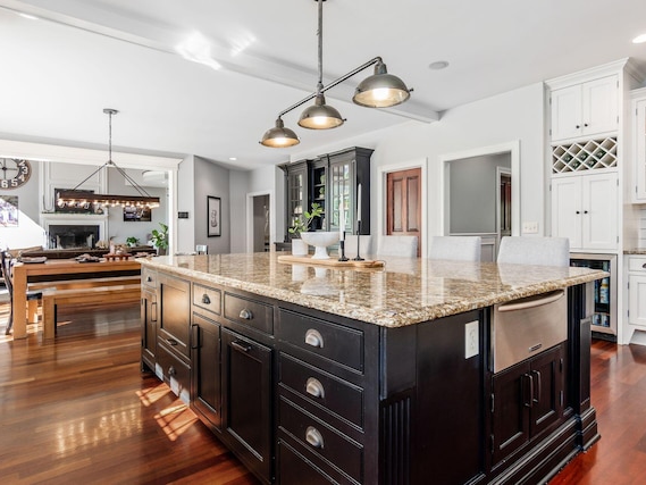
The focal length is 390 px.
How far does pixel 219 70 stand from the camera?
362 centimetres

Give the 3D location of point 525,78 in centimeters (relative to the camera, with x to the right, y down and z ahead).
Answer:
(197, -159, 375)

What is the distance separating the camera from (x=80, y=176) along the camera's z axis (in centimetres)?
1052

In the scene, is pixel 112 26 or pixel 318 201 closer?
pixel 112 26

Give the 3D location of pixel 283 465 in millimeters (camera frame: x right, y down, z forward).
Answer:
(-140, 793, 1407)

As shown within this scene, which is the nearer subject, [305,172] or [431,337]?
[431,337]

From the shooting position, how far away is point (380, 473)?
40.7 inches

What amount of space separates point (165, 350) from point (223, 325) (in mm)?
977

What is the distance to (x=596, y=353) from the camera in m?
3.25

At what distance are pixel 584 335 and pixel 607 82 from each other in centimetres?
287

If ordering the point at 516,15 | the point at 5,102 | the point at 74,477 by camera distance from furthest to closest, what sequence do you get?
the point at 5,102
the point at 516,15
the point at 74,477

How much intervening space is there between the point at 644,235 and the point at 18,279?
21.0ft

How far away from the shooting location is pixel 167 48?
296 centimetres

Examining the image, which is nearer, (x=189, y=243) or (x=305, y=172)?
(x=305, y=172)

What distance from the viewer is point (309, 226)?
631 cm

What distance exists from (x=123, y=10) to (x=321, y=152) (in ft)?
13.9

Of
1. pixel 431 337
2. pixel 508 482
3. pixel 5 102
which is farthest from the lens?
pixel 5 102

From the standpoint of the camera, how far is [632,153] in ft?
11.6

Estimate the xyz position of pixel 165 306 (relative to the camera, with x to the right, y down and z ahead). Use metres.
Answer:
(-0.99, 0.40, 2.52)

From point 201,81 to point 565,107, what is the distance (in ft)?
11.7

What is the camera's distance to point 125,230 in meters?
11.1

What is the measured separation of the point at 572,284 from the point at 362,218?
4.21 metres

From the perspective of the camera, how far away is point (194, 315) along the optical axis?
2071 millimetres
